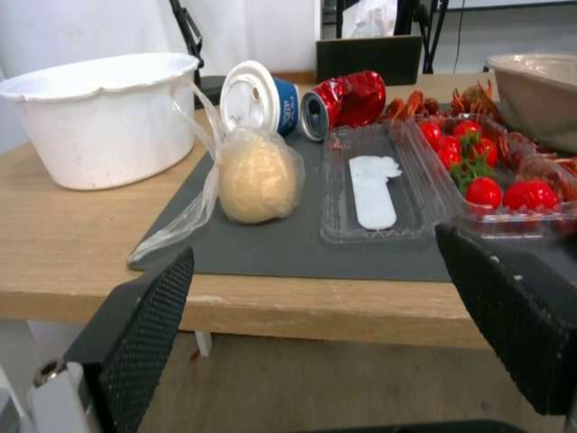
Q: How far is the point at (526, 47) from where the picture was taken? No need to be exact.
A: roughly 96 inches
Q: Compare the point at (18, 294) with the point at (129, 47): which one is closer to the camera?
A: the point at (18, 294)
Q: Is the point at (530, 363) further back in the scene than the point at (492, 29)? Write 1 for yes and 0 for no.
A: 0
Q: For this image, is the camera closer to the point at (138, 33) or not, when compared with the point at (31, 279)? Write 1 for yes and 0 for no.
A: 0
